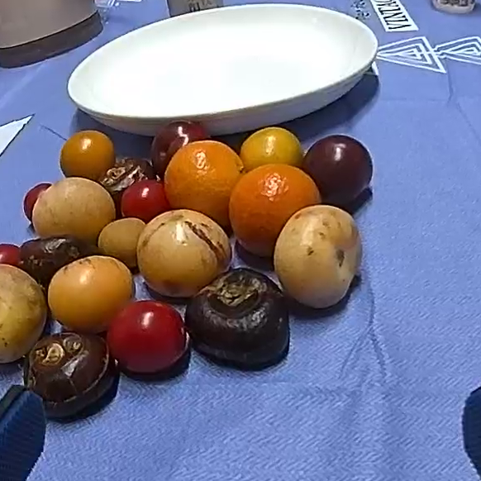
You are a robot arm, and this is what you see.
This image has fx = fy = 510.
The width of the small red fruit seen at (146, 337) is 3.3 cm.
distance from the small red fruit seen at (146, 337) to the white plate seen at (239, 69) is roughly 30.8 cm
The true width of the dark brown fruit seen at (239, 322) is 4.3 cm.
